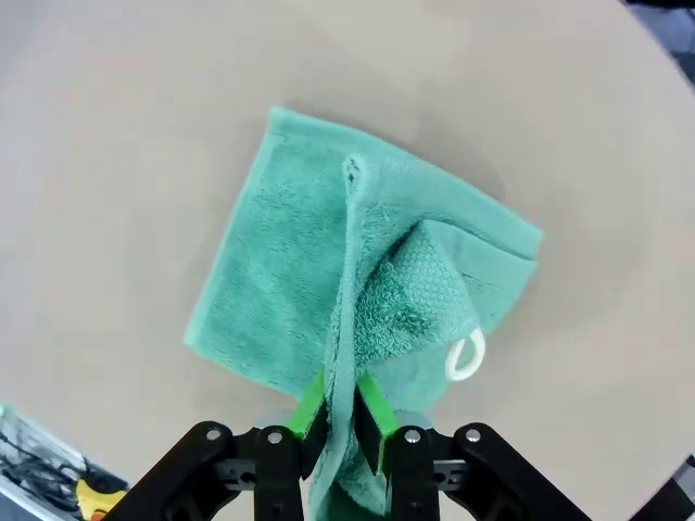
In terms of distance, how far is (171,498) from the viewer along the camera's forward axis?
7.6 centimetres

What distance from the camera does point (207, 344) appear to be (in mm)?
248

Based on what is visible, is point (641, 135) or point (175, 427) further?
point (175, 427)

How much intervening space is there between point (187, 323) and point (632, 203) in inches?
13.36

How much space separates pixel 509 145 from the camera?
8.94 inches

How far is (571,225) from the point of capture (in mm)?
245

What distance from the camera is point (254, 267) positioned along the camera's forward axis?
0.770 ft

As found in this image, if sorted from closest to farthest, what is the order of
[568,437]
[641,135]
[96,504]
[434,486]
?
[434,486]
[641,135]
[568,437]
[96,504]

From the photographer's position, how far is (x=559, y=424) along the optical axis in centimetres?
30.5

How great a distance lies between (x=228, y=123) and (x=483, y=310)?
7.54 inches

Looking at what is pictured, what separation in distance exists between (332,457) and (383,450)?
0.04 metres

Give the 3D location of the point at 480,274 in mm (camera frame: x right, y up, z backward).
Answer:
(75, -4, -217)

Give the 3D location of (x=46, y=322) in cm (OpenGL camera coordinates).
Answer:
(-24.7, -4.5, -25.1)

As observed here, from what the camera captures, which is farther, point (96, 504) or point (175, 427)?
point (96, 504)

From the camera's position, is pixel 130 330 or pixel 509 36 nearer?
pixel 509 36

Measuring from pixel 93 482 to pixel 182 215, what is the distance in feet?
1.70

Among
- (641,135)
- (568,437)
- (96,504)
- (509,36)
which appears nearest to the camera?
(509,36)

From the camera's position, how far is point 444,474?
3.74 inches

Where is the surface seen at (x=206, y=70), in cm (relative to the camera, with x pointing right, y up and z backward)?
(-8.5, 11.9, -20.5)

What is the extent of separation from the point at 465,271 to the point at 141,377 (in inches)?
9.72

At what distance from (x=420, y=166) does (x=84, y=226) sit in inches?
8.90

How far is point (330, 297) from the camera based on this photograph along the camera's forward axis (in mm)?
242

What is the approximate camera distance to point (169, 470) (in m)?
0.08
